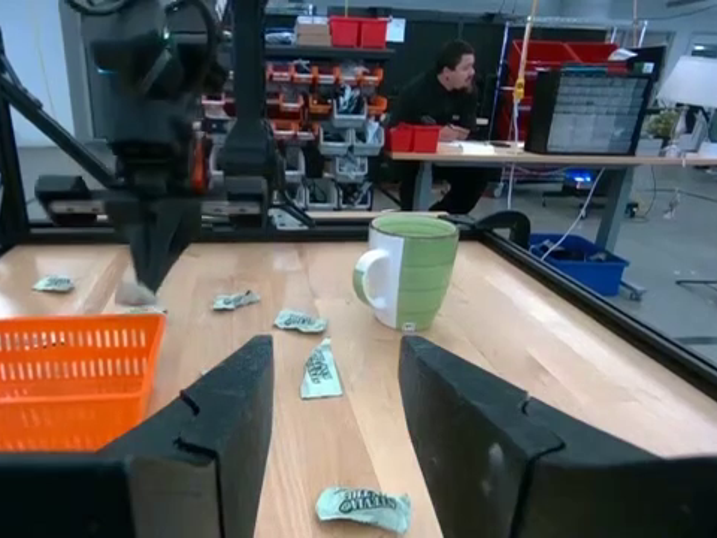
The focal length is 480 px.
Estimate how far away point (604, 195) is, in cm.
286.4
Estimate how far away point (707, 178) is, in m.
5.520
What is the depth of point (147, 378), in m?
0.310
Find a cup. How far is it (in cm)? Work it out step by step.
Location: (407, 263)
Endpoints: (385, 323), (421, 216)
Span in pixels = sqrt((421 - 385)**2 + (323 - 216)**2) = 113 px
Actual span ~ 11.5 cm
Distance = focal length * actual span / span in pixels = 480 * 11.5 / 113 = 48.8 cm
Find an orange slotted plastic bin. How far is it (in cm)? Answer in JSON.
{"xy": [35, 383], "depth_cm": 38.8}
